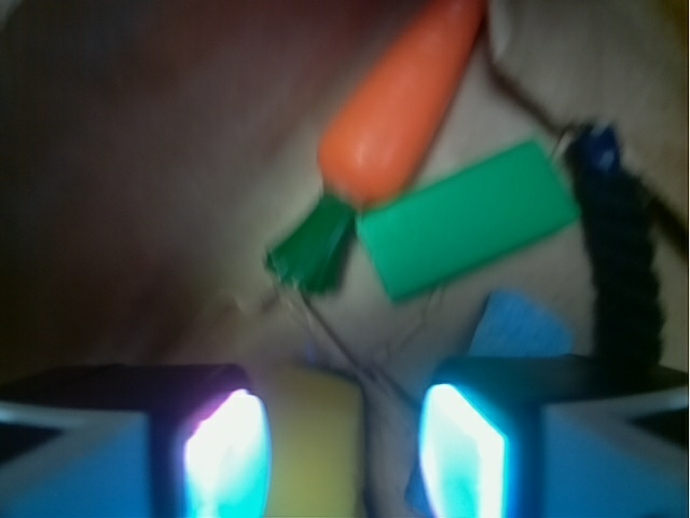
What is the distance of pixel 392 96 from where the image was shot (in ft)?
0.32

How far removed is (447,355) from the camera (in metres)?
0.12

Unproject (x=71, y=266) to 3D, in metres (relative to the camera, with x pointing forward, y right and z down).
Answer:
(0.090, -0.068, 0.001)

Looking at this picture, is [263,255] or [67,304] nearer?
[67,304]

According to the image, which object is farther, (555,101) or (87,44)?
(555,101)

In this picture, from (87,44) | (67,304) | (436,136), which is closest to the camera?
(87,44)

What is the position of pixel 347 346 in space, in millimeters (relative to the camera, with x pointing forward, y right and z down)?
(121, 7, 28)

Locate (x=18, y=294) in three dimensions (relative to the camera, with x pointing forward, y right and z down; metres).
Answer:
(0.079, -0.074, 0.007)

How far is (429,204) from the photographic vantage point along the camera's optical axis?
0.10 meters

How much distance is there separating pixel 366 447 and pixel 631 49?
166mm

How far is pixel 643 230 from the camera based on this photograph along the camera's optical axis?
0.10m

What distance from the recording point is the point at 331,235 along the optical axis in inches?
4.03

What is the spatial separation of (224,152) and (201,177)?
1.1 centimetres

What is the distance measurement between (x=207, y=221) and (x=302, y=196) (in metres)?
0.03

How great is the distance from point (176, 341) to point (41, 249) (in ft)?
0.18

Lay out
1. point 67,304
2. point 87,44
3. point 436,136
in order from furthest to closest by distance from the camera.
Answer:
1. point 436,136
2. point 67,304
3. point 87,44

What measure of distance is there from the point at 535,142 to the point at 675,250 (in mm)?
63

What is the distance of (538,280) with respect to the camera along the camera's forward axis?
0.12m

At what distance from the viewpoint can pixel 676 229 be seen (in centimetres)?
10.6

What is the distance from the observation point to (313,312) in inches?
4.78

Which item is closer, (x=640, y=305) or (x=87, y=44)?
(x=87, y=44)

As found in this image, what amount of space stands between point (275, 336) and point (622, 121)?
0.453 feet

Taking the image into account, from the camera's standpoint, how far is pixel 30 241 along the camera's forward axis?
0.08 m
